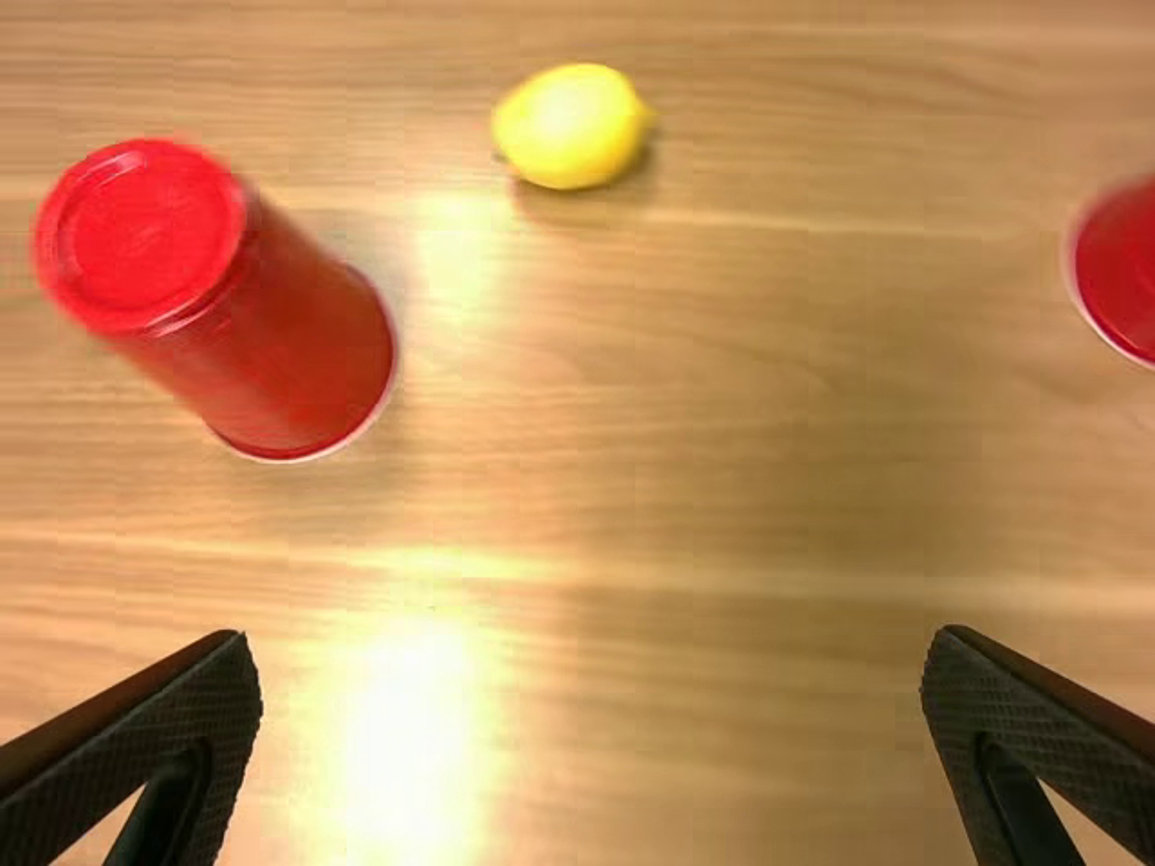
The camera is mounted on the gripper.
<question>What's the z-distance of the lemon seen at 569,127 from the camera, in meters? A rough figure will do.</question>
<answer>Its depth is about 0.29 m.</answer>
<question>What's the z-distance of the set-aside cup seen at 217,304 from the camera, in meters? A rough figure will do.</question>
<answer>Its depth is about 0.21 m.</answer>
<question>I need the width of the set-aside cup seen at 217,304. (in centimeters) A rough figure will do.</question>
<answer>The set-aside cup seen at 217,304: about 7 cm.</answer>
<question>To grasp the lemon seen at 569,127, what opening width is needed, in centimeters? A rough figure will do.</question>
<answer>Roughly 6 cm.</answer>
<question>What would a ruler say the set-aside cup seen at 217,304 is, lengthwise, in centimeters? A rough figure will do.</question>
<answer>Looks like 13 cm.</answer>
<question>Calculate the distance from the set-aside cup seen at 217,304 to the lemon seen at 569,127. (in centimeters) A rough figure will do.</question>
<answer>Approximately 16 cm.</answer>
